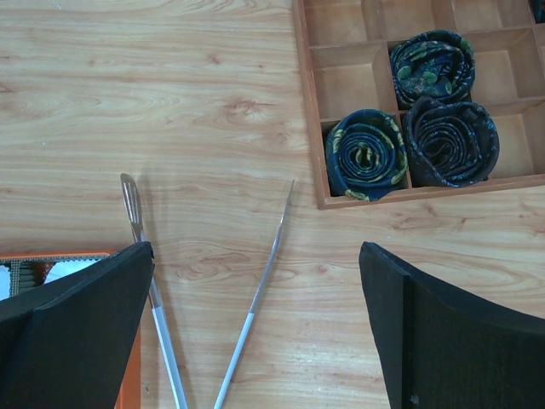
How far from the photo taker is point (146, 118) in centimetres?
42.9

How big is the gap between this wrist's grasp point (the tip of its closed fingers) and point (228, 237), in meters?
0.263

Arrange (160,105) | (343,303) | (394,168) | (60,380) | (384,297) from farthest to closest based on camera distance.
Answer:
(160,105)
(343,303)
(394,168)
(384,297)
(60,380)

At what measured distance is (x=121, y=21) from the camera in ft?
1.470

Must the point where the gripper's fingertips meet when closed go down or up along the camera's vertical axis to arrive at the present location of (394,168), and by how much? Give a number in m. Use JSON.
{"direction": "up", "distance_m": 0.056}

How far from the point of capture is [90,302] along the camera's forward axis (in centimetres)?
9.8

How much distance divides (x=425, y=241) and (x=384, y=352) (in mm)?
323

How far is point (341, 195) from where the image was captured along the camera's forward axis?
364mm

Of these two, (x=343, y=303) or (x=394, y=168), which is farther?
(x=343, y=303)

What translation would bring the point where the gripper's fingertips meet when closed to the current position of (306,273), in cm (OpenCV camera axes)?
(4.4, 5.7, 25.5)

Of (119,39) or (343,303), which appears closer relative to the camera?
(343,303)

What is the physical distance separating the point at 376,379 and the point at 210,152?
1.010 ft

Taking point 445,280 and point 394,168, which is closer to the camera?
point 394,168

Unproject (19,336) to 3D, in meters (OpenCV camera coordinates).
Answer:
(-0.049, 0.026, 0.070)

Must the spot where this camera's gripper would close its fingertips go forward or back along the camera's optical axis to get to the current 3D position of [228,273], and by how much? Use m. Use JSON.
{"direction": "forward", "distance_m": 0.253}

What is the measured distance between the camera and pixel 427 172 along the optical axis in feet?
1.170

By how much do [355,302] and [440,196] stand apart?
15.3 cm

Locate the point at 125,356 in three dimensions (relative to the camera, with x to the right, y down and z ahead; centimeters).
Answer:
(-4.9, 5.1, 12.2)

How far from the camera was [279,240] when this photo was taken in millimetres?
406

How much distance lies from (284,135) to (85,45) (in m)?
0.270

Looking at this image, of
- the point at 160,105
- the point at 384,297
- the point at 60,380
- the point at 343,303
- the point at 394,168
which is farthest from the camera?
the point at 160,105

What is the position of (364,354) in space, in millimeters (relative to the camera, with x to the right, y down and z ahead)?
(98, 159, 391)

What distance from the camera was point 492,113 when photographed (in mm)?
420

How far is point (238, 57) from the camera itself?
0.443 meters

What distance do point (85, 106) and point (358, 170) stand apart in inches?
12.79

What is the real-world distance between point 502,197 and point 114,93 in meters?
0.471

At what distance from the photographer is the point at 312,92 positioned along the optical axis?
1.270 feet
